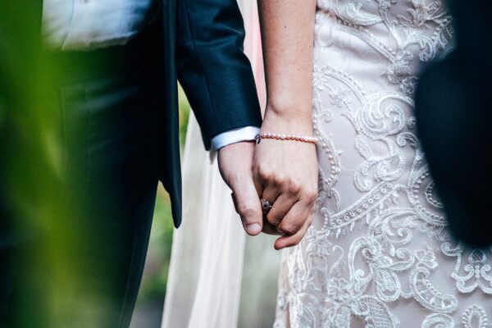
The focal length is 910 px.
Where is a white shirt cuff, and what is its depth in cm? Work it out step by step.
Location: (234, 137)
Edges: (211, 143), (259, 129)
Apparent size = √((259 − 211)² + (143 − 129)²) = 50 px
Real size ≈ 5.4 cm
Distance from the camera = focal length × real size / apparent size = 910 × 5.4 / 50 = 98.3 cm
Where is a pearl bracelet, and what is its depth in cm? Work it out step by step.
Location: (285, 138)
Edges: (254, 137), (316, 139)
Apparent size = √((316 − 254)² + (139 − 137)²) = 62 px
Real size ≈ 6.6 cm
Distance from the camera = focal length × real size / apparent size = 910 × 6.6 / 62 = 96.9 cm
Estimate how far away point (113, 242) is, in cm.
105.6
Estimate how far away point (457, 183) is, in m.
0.90
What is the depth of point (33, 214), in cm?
46.7
